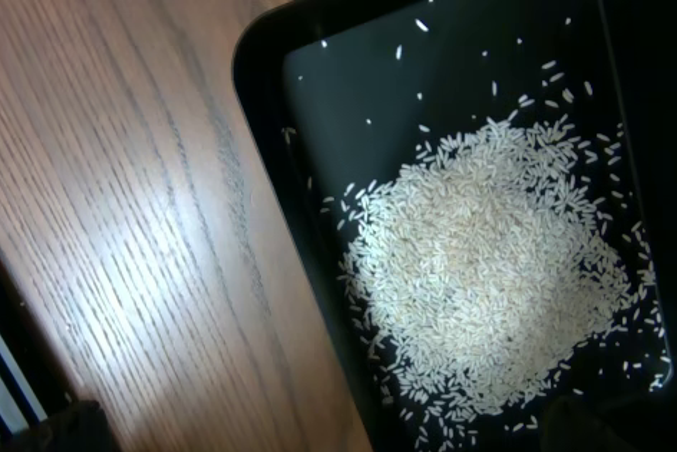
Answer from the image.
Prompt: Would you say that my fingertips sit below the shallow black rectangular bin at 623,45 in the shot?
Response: yes

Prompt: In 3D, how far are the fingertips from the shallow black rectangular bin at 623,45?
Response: 9.3 inches

